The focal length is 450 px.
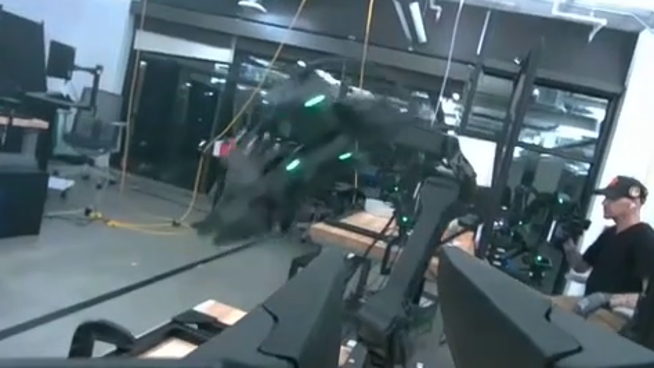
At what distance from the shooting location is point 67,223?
458.6 centimetres

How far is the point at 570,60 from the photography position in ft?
14.201

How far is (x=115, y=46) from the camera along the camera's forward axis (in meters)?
5.273

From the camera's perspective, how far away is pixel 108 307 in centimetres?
307.0

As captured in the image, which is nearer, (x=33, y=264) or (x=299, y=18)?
(x=33, y=264)

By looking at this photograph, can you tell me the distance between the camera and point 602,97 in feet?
14.082

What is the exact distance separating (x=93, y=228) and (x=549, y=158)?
15.245 feet

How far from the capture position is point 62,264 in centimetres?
358.5

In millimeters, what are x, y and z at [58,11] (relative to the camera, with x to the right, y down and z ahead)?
(-2757, -1773, 4783)

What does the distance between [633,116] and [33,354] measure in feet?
16.192

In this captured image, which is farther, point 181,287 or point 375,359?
point 181,287

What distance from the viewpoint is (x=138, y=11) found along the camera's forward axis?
5422 mm

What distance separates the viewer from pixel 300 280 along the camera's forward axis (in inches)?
3.35

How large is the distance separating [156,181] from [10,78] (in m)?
2.139

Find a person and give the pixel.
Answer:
[622, 248]

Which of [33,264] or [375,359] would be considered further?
[33,264]

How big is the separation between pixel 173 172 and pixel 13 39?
220.5 centimetres

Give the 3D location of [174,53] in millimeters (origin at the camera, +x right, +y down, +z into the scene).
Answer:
(-1788, -1542, 5418)
